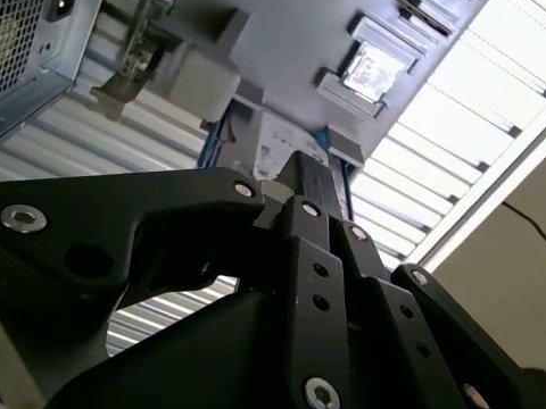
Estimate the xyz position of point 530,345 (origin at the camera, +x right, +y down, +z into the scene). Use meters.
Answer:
(0.972, 0.534, 1.664)

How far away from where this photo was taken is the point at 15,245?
0.066 meters

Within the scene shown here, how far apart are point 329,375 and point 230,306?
0.076 feet

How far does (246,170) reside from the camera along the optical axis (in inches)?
10.69

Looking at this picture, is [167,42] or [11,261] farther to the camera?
[167,42]

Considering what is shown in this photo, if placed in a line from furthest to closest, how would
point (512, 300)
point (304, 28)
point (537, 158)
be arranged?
point (512, 300)
point (537, 158)
point (304, 28)

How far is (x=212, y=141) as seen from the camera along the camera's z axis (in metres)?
0.281

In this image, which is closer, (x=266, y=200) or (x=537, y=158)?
(x=266, y=200)

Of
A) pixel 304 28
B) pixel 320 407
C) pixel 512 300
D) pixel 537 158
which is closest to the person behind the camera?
pixel 320 407

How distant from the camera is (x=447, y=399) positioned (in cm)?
7.2

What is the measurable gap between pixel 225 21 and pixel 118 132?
13.6 centimetres

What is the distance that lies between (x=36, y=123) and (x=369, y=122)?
0.280m

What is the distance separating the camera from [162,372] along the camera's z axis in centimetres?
6.4

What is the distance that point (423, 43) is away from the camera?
327 mm

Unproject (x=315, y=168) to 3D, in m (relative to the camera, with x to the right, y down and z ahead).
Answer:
(0.015, -0.012, 0.153)

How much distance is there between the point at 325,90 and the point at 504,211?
3.904 ft

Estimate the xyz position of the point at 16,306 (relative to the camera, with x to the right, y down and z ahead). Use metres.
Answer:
(-0.038, 0.015, 0.068)

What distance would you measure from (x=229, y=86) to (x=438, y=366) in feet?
0.556

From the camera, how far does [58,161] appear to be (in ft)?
1.328

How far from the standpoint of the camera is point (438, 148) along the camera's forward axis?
1.260ft

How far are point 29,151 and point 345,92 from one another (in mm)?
280

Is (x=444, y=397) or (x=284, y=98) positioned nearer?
(x=444, y=397)

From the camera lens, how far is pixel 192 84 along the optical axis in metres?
0.214
